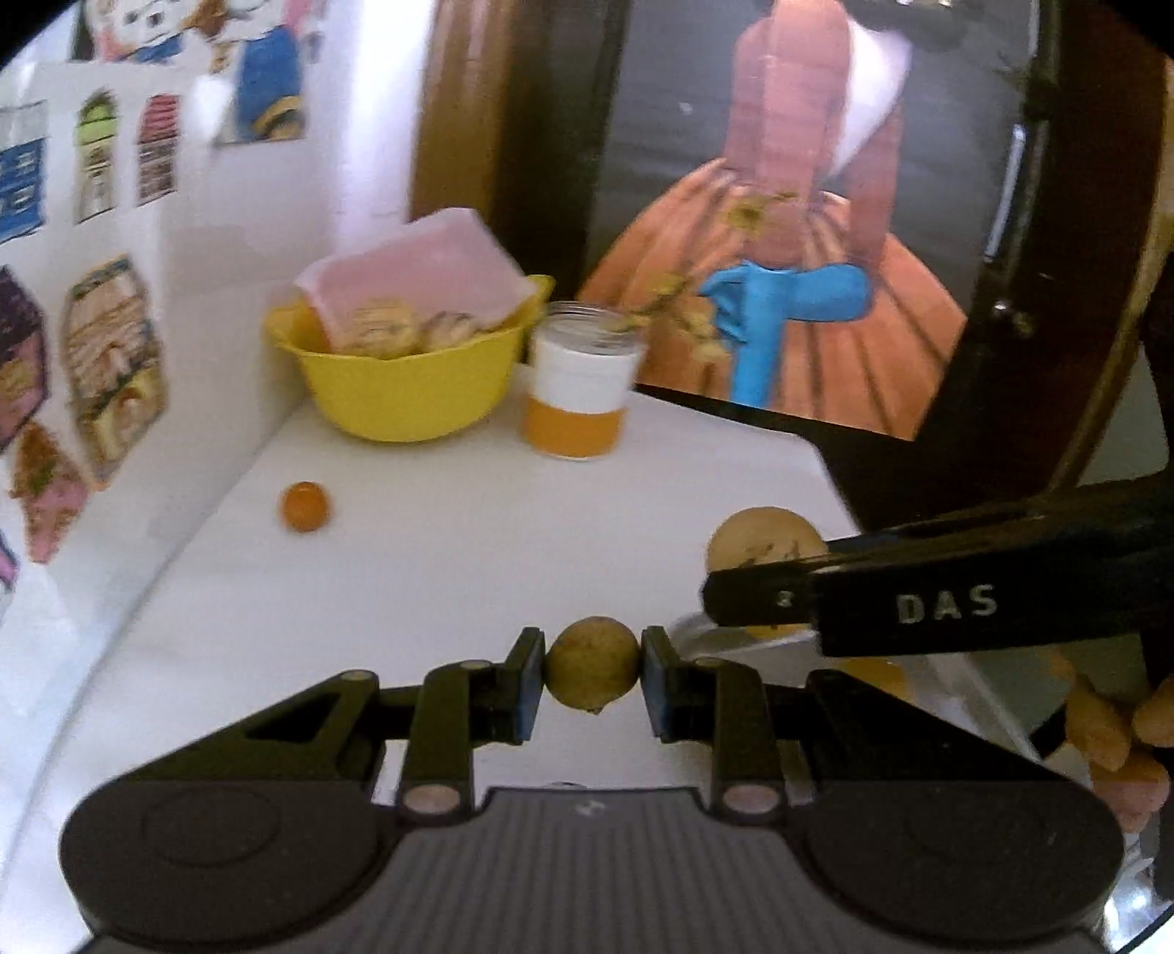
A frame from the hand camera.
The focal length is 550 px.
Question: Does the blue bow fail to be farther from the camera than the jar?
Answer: No.

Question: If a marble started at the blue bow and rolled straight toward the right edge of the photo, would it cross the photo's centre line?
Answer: No.

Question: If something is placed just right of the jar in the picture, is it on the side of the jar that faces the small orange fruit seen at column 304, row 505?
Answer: No.

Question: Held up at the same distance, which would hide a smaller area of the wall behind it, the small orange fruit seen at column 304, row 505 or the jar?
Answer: The small orange fruit.

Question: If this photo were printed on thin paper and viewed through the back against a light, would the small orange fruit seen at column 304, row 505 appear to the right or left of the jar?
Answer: Right.

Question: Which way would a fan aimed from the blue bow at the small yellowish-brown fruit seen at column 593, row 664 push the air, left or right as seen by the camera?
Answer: Left.

